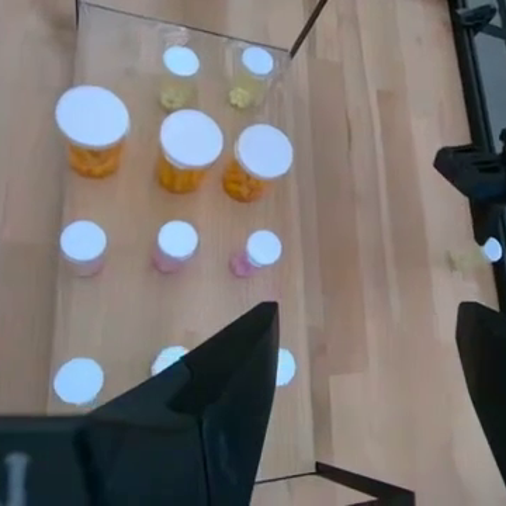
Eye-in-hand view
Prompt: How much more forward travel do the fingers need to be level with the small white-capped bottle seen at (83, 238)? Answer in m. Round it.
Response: The small white-capped bottle seen at (83, 238): 0.18 metres.

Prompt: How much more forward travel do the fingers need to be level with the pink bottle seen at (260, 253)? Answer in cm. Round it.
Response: Approx. 22 centimetres.

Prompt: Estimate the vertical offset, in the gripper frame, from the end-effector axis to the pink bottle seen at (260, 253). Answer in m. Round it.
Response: The gripper's vertical error to the pink bottle seen at (260, 253), expressed in its own frame, is 0.06 metres down.

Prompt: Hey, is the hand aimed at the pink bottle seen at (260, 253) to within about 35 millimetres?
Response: No

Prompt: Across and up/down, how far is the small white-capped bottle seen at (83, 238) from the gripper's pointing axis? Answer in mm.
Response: It's 159 millimetres left and 37 millimetres down in the gripper's frame.

